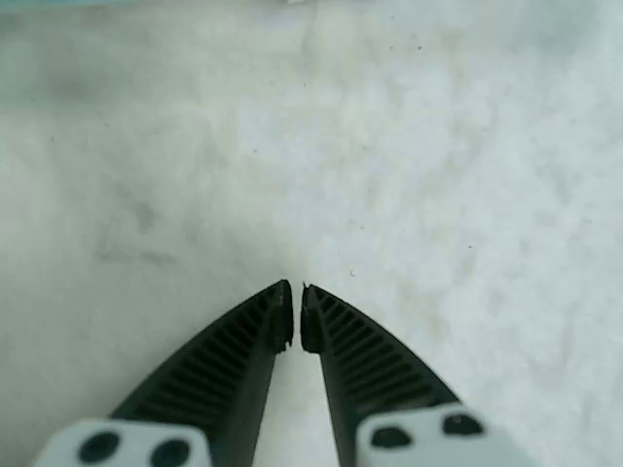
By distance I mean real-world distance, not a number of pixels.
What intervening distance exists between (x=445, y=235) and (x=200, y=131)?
11.0 cm

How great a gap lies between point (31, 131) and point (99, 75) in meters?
0.031

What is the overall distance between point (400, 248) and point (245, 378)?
0.107 metres

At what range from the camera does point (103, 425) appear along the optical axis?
0.077 meters

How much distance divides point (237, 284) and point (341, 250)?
44 mm

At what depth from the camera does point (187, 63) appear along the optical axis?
164 millimetres

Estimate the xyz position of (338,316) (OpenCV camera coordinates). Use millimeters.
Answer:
(4, 22, 118)

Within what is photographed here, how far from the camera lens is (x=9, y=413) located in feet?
0.461

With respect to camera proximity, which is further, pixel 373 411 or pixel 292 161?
pixel 292 161

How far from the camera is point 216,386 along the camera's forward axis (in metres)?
0.092

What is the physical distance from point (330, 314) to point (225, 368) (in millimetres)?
34

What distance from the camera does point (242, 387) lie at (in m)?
0.093

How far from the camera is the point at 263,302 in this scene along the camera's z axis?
0.129 metres

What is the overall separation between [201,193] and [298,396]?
0.284ft

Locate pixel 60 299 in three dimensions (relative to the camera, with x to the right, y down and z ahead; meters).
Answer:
(-0.090, 0.022, 0.151)

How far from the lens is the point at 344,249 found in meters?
0.179

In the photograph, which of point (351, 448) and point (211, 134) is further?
point (211, 134)

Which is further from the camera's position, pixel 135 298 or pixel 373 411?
pixel 135 298

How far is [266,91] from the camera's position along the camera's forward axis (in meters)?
0.172

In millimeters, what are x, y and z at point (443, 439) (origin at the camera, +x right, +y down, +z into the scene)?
(20, 34, 74)

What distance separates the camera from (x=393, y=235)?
186 mm
